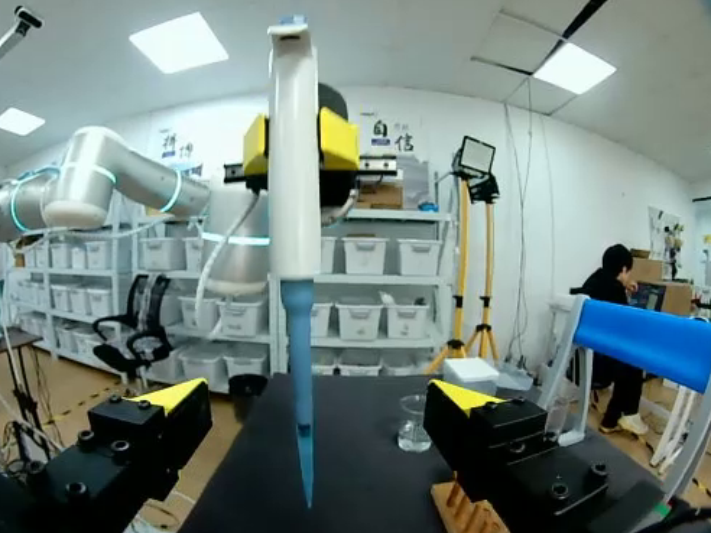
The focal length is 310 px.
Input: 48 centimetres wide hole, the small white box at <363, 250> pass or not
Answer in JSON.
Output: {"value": true}
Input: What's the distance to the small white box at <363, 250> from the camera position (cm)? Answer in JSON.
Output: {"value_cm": 191.0}
